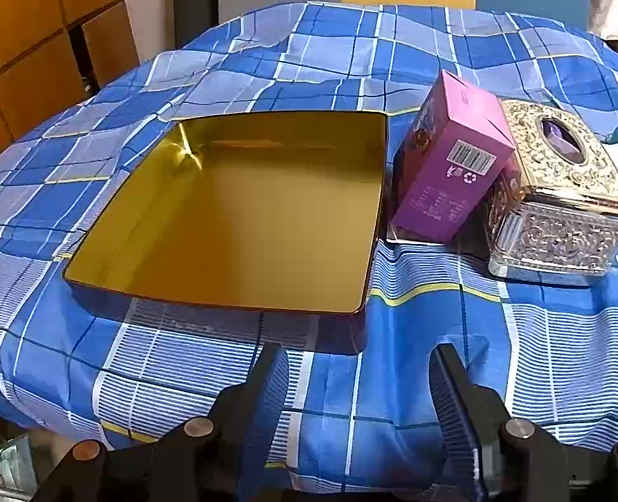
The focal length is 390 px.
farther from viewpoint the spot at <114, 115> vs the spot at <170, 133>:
The spot at <114, 115>
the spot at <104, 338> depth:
12.4 inches
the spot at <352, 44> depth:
27.4 inches
